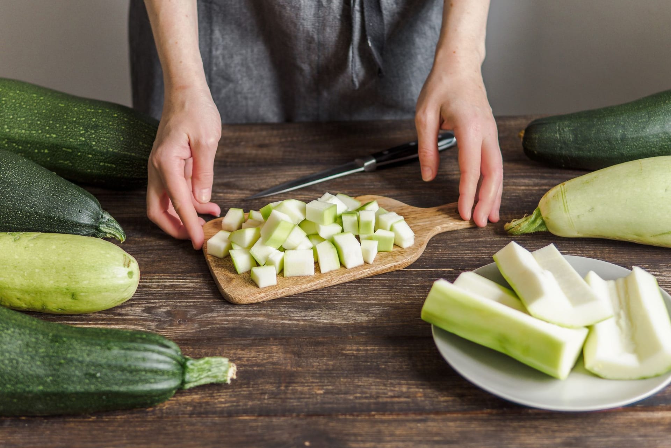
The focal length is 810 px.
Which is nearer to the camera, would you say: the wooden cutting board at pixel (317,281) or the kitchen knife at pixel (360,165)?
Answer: The wooden cutting board
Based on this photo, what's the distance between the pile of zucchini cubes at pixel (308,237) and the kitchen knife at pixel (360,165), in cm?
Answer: ~16 centimetres
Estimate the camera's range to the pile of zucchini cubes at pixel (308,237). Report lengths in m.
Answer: ~0.79 metres
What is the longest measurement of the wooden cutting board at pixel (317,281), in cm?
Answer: ~24 centimetres
